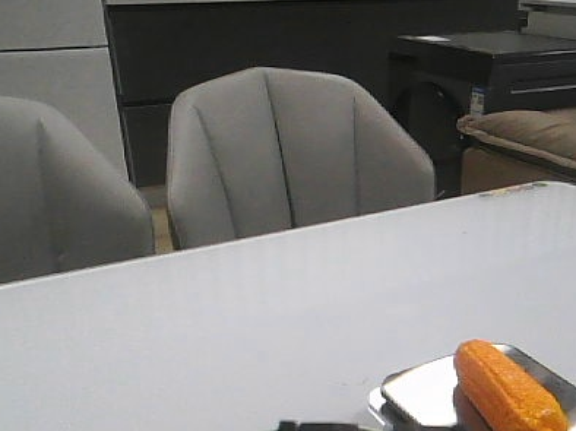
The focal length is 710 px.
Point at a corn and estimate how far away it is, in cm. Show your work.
Location: (518, 408)
Opposite edges: (486, 421), (532, 376)
Apparent size = √((532 - 486)² + (421 - 376)²) = 64 px
True size ≈ 4.6 cm
Depth = focal length × true size / apparent size = 710 × 4.6 / 64 = 51.0 cm
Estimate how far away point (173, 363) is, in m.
0.679
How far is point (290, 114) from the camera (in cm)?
129.1
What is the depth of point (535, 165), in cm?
186.9
